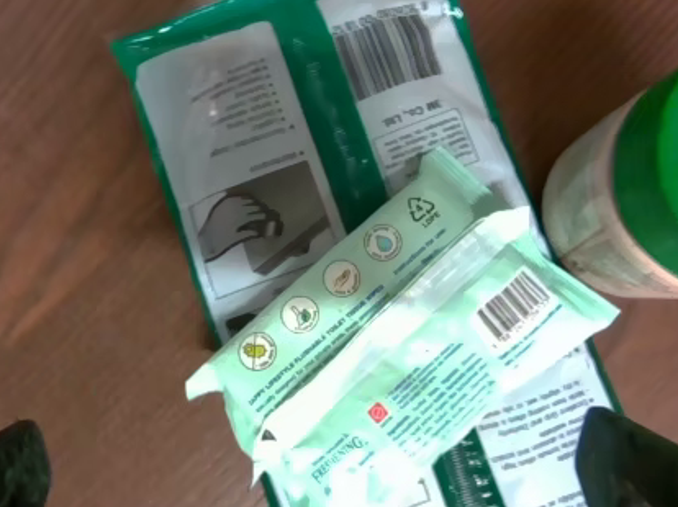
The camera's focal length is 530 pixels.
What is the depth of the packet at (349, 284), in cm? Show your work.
Real span ≈ 12.1 cm
Opposite edges: (227, 410), (463, 169)
Span in pixels = √((463 - 227)² + (410 - 169)²) = 337 px
Depth = focal length × real span / span in pixels = 530 × 12.1 / 337 = 19.0 cm
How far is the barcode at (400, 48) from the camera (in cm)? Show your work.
Real span ≈ 3.6 cm
Opposite edges: (345, 67), (432, 38)
Span in pixels = √((432 - 345)² + (67 - 38)²) = 92 px
Depth = focal length × real span / span in pixels = 530 × 3.6 / 92 = 20.7 cm
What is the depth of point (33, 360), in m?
0.226
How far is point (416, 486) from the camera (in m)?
0.192
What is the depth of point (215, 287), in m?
0.209
